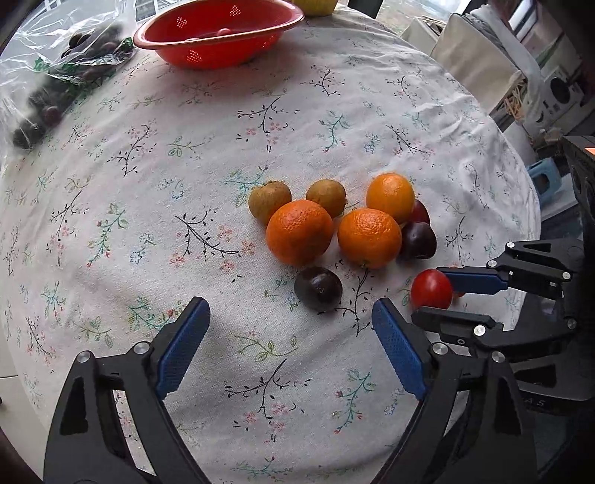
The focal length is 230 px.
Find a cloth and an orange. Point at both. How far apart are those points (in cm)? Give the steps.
Cloth: at (126, 217), depth ≈ 13.9 cm
Orange: at (300, 229), depth ≈ 11.9 cm
Offset across the image ≈ 12.7 cm
Depth offset = 13.9 - 11.9 = 2.0 cm
Distance = √(offset across the image² + depth offset²) = √(12.7² + 2.0²) = 12.9 cm
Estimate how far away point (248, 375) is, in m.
0.121
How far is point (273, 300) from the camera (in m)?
0.139
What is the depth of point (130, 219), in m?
0.138
